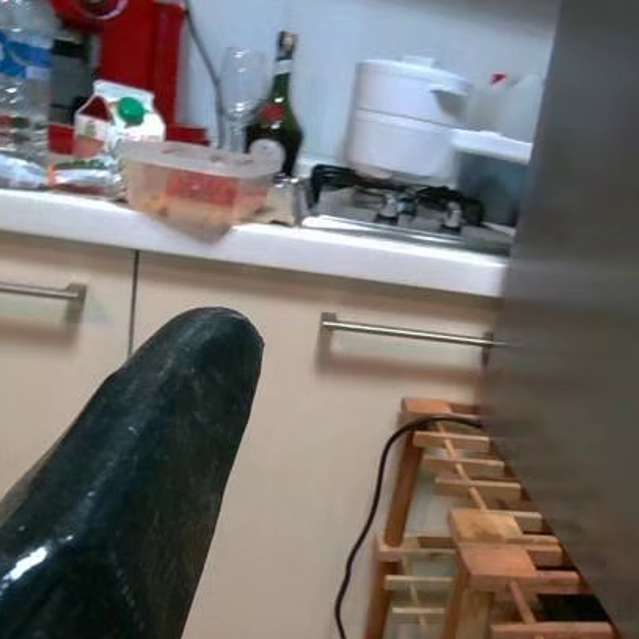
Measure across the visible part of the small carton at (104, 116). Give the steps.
Real size ≈ 8.3 cm
Edge pixels: (73, 122), (154, 108)
Size in the image = √((154 − 73)² + (122 − 108)²) = 82 px
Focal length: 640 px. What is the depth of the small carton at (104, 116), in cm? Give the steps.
Depth = focal length × real size ÷ size in the image = 640 × 8.3 ÷ 82 = 64.8 cm
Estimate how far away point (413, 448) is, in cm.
68.3
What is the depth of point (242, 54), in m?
0.950
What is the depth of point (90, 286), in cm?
61.2
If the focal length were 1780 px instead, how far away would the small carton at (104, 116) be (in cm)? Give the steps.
Depth = focal length × real size ÷ size in the image = 1780 × 8.3 ÷ 82 = 180.2 cm
